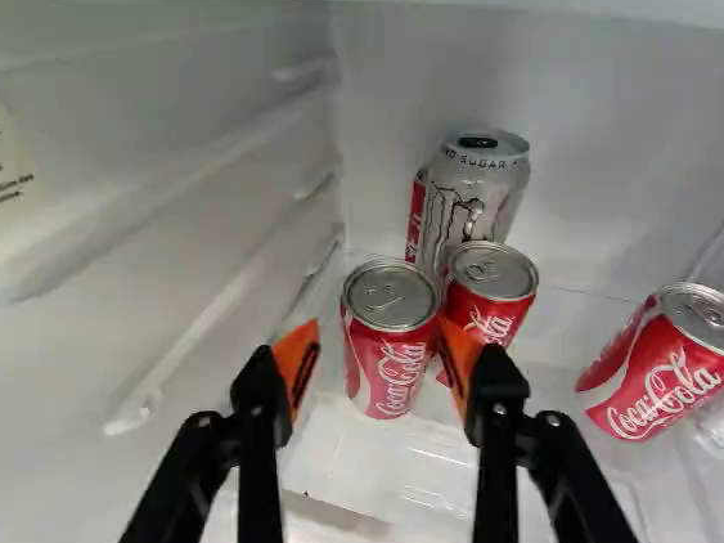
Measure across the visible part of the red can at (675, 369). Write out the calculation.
Real size ≈ 6.1 cm
Edges: (636, 311), (700, 406)
Size in the image = √((700 − 636)² + (406 − 311)²) = 115 px
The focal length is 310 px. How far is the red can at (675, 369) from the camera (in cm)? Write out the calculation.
Depth = focal length × real size / size in the image = 310 × 6.1 / 115 = 16.4 cm
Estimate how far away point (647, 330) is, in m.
0.17
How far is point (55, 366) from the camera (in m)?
0.10
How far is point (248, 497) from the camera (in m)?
0.09
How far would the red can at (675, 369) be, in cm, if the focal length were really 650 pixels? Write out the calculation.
Depth = focal length × real size / size in the image = 650 × 6.1 / 115 = 34.5 cm
